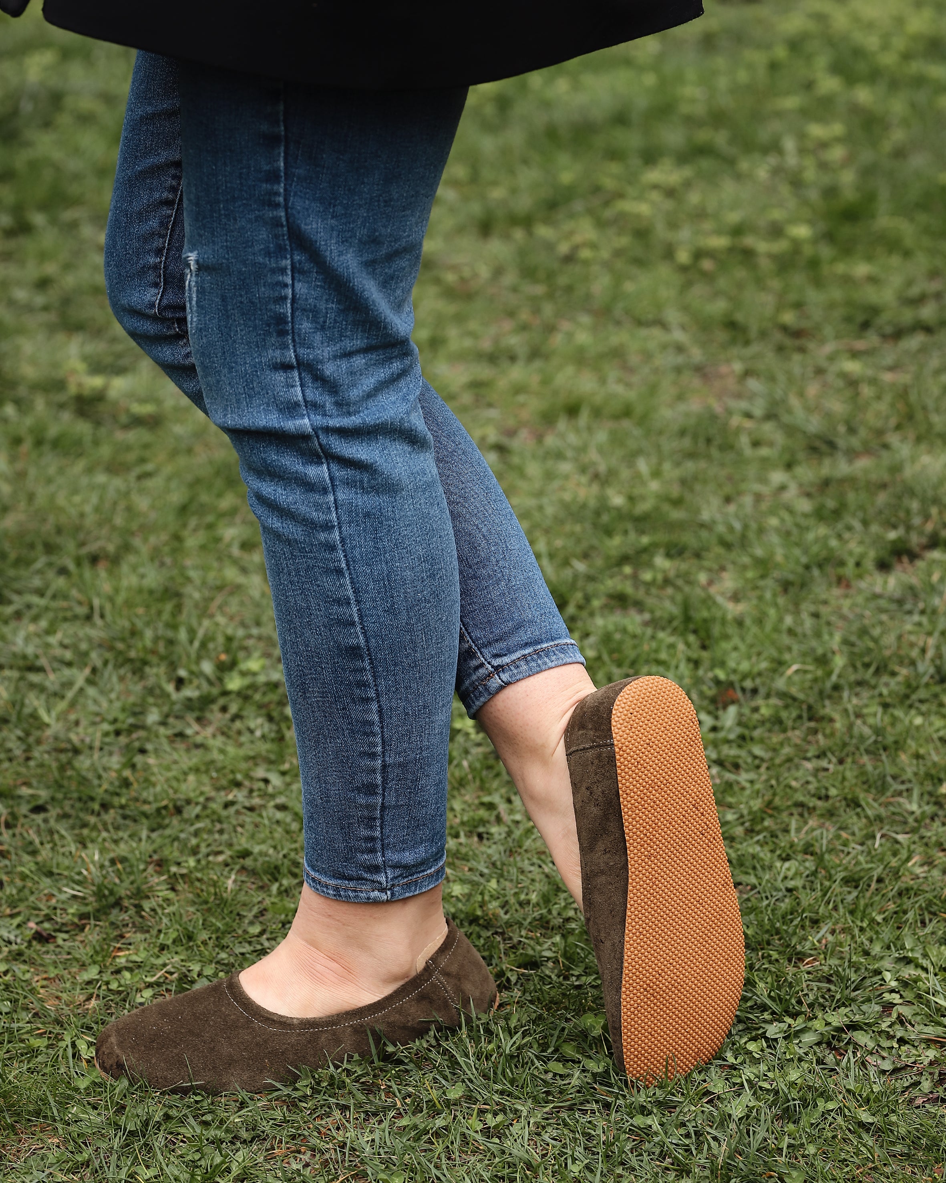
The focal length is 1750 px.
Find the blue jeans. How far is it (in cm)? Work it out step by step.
Location: (330, 432)
Endpoints: (241, 77), (442, 875)
Apparent size = √((442 − 241)² + (875 − 77)²) = 823 px
Actual size ≈ 49.8 cm
Depth = focal length × actual size ÷ apparent size = 1750 × 49.8 ÷ 823 = 105.9 cm
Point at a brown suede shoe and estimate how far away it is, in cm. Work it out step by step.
Location: (654, 877)
Endpoints: (629, 678), (679, 1072)
Apparent size = √((679 − 629)² + (1072 − 678)²) = 397 px
Actual size ≈ 25.6 cm
Depth = focal length × actual size ÷ apparent size = 1750 × 25.6 ÷ 397 = 112.8 cm
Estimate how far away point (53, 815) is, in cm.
149.3
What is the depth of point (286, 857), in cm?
143.9
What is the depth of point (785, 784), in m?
1.48
